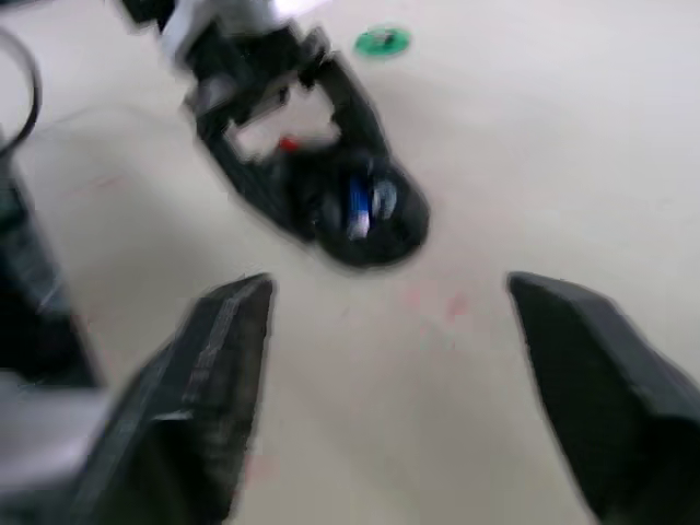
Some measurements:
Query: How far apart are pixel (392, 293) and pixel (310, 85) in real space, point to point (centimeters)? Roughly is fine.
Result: About 14 centimeters, straight-line.
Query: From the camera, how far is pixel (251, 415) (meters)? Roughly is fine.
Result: The camera is 0.07 meters from pixel (251, 415).
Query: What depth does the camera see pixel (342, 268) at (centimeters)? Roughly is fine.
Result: Roughly 21 centimeters.
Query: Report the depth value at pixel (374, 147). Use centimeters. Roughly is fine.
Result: Looks like 23 centimeters.
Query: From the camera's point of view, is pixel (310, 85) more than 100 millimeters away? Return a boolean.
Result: True
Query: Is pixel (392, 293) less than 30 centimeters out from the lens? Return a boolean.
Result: True
